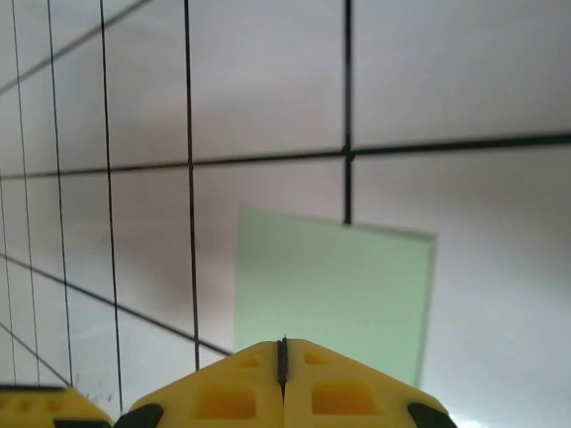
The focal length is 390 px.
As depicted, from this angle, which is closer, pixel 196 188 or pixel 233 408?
pixel 233 408

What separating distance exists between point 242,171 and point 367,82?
72mm

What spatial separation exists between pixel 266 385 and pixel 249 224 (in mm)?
120

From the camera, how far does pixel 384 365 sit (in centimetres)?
14.4

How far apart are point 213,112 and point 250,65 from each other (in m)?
0.033

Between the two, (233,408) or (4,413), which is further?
(4,413)

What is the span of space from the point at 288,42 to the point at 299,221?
75 mm

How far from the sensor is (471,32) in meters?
0.118

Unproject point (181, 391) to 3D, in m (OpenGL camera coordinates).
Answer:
(-0.018, -0.031, -0.067)

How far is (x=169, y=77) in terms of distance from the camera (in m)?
0.221

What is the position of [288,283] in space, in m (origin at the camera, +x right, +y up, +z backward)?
(0.001, -0.031, -0.173)

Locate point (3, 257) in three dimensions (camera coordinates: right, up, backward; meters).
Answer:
(-0.365, -0.056, -0.490)

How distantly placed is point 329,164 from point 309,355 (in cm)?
8.9

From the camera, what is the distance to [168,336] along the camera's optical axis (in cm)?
24.1

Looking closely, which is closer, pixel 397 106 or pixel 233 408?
pixel 233 408

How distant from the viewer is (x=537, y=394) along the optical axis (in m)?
0.113

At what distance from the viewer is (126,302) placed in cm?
27.5

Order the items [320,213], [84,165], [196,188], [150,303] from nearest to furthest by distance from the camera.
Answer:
[320,213]
[196,188]
[150,303]
[84,165]

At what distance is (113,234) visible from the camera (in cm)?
28.0

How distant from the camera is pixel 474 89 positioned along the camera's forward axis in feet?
0.389

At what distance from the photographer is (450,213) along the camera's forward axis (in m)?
0.125

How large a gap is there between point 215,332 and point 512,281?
14.7 centimetres

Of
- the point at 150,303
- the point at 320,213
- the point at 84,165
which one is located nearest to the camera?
the point at 320,213
